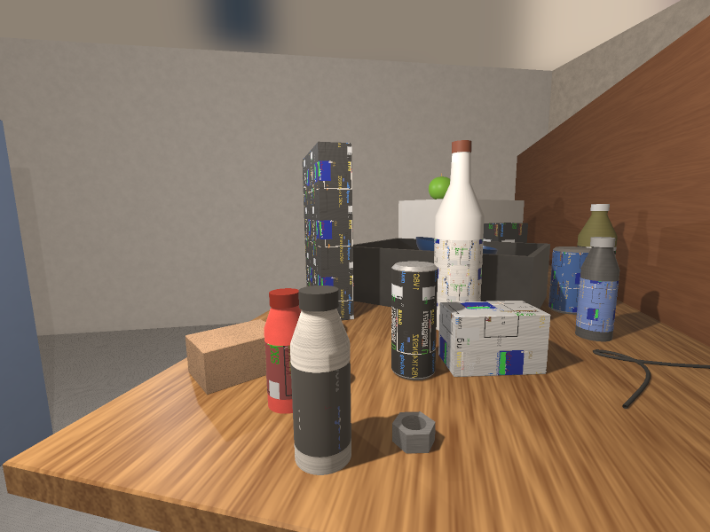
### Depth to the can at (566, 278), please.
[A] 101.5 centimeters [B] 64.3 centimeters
B

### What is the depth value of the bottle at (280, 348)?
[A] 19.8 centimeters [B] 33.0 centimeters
B

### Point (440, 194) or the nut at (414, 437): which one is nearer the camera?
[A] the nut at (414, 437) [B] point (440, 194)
A

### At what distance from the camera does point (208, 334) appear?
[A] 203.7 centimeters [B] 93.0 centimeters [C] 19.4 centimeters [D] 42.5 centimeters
D

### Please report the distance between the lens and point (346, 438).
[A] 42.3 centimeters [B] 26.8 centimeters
B

